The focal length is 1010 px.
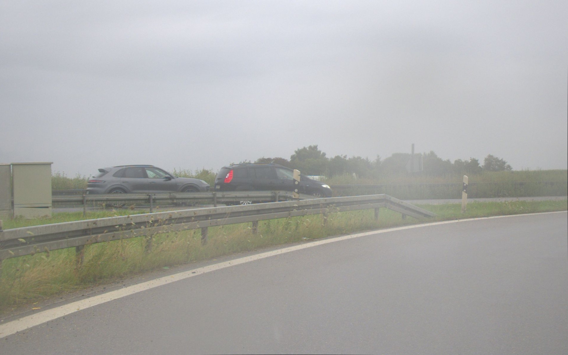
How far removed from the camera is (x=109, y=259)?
40.0ft

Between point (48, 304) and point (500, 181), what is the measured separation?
4103cm

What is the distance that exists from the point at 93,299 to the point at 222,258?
15.5 feet

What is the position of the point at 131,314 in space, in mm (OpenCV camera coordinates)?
(-1447, 1332, 9708)

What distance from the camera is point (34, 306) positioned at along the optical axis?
32.9 ft

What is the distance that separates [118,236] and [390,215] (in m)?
15.1

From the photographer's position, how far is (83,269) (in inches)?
470

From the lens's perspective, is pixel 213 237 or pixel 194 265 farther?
pixel 213 237

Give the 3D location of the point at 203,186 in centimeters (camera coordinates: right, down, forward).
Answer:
(-275, 44, 3570)

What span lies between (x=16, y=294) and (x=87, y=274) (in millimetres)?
1758

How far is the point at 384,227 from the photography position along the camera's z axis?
22.5 metres

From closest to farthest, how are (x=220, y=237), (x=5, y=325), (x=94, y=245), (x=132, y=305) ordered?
(x=5, y=325) < (x=132, y=305) < (x=94, y=245) < (x=220, y=237)

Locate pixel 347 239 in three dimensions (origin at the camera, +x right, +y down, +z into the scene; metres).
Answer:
(1.22, 1.23, 19.00)

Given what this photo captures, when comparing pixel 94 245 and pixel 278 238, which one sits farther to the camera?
pixel 278 238

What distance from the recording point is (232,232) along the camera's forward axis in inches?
737

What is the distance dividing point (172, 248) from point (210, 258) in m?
0.61

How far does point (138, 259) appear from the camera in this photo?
1318cm

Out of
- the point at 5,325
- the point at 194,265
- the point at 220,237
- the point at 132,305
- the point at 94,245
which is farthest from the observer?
the point at 220,237

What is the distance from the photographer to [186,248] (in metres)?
15.4

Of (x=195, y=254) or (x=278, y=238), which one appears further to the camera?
(x=278, y=238)

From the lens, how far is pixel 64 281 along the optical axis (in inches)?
448

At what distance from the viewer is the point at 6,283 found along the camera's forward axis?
10.4 metres

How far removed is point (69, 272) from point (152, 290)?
1111 mm
